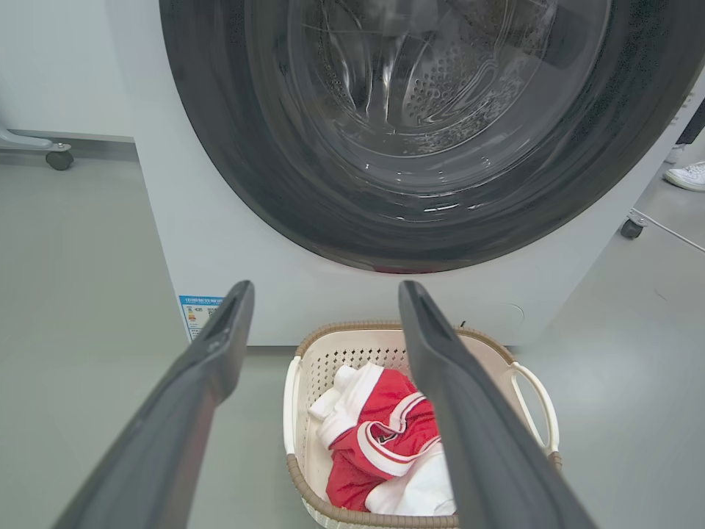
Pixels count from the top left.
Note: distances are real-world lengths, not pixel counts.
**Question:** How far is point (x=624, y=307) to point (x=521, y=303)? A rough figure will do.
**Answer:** approx. 53 cm

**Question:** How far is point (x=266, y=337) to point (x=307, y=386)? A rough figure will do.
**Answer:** approx. 14 cm

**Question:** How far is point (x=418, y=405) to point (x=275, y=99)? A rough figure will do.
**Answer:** approx. 39 cm

